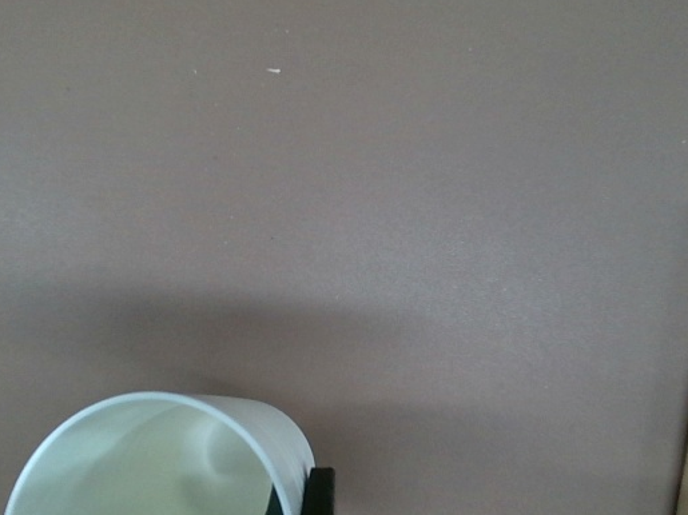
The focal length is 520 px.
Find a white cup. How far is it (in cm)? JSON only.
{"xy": [146, 467], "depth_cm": 18.4}
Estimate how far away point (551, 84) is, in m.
0.24
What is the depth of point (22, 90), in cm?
25.3
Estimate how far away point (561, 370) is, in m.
0.24
